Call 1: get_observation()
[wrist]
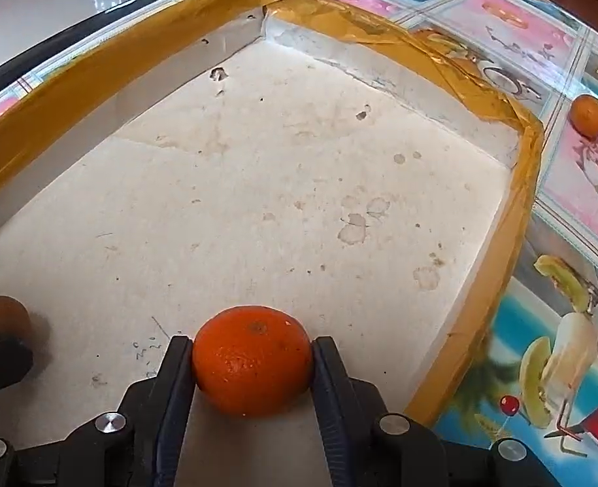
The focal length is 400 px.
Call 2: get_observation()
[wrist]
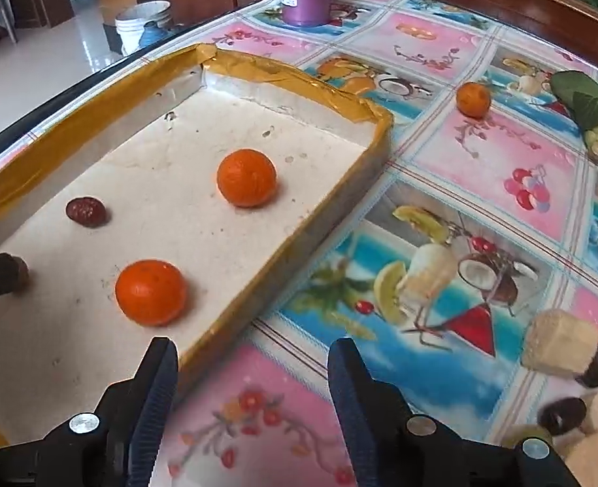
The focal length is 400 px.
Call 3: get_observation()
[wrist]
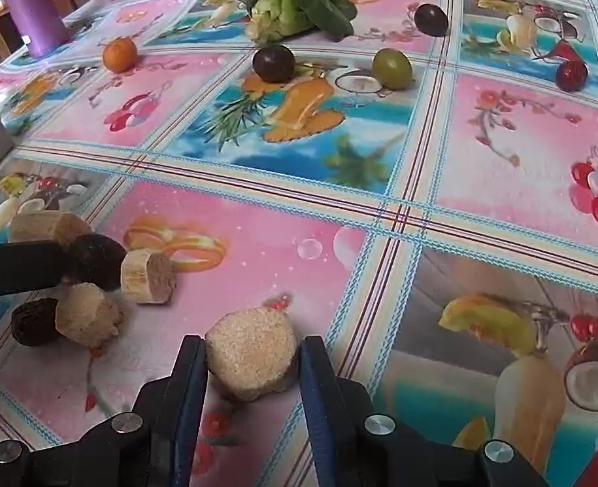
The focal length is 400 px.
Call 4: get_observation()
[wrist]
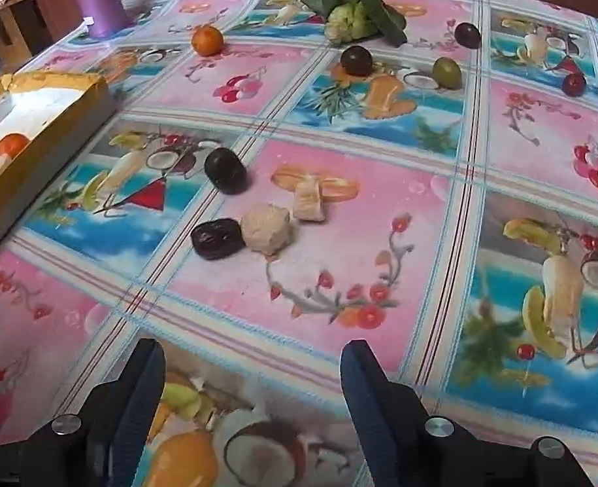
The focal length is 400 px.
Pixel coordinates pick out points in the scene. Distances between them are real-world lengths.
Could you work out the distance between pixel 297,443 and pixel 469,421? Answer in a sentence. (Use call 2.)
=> It comes to 8.2cm.
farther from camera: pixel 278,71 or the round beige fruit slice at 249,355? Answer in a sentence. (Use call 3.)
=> Pixel 278,71 sits farther back.
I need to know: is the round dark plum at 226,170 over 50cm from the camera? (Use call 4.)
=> No
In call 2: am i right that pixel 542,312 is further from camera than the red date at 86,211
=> No
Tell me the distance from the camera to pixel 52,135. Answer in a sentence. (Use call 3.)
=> Pixel 52,135 sits about 25.3cm away.
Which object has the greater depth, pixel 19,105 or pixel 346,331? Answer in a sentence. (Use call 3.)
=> Pixel 19,105 is the farther one.
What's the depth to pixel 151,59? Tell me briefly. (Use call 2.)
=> Approximately 37.8cm.
